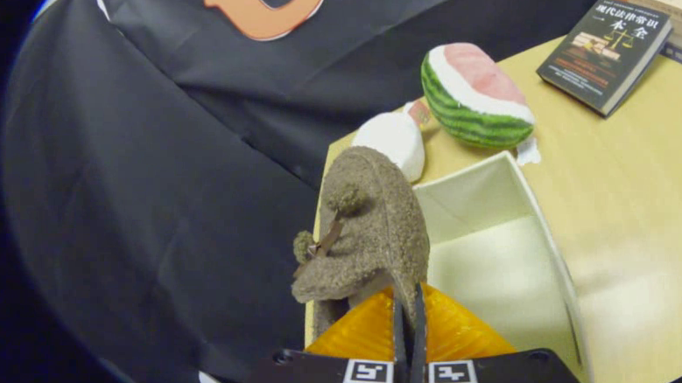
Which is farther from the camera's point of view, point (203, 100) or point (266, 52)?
point (203, 100)

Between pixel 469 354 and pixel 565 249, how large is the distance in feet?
0.96

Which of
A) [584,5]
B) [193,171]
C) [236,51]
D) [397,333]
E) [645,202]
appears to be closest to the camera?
[397,333]

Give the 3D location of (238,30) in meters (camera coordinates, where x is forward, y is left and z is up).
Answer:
(0.643, 0.337, 0.497)

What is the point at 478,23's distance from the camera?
0.52 metres

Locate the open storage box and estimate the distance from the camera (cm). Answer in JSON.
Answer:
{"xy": [504, 253], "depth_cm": 31.8}

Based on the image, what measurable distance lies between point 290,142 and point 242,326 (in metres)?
0.76

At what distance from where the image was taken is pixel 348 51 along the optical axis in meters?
0.66

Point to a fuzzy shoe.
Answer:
(369,235)

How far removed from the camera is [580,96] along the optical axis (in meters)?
0.31

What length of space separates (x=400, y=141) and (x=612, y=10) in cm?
53.0

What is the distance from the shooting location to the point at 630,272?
174mm

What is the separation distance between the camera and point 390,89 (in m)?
0.73

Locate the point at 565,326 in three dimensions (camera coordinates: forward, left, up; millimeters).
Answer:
(204, -228, -190)

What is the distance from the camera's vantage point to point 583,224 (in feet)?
0.84

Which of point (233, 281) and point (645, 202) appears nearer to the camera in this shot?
point (645, 202)

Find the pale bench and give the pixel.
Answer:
(666, 226)

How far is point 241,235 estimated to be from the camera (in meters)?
0.89

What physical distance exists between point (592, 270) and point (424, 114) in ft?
1.41

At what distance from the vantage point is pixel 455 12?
0.51 meters
